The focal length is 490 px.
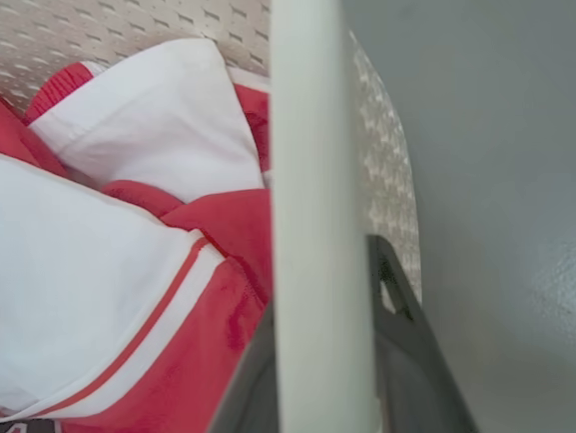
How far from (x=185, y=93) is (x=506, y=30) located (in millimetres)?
141

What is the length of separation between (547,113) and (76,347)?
0.700ft

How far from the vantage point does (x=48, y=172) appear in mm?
202

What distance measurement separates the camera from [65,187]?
196 millimetres

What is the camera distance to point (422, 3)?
0.728ft

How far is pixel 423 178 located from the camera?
217 mm

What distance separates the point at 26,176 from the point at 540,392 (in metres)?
0.226

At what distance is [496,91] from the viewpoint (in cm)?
20.7

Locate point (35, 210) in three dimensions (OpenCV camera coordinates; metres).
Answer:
(-0.098, -0.003, 0.199)

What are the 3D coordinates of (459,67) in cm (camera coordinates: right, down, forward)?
(7.8, -6.7, 21.4)

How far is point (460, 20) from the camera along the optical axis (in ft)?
0.705

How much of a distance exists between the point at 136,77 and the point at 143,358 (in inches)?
4.22

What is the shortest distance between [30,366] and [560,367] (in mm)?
214

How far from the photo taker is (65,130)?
0.680 ft

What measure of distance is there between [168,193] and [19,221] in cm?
5.9

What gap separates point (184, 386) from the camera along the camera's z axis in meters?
0.192

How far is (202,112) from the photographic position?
193 mm

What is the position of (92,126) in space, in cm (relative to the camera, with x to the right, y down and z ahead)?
(-7.8, -3.7, 20.3)
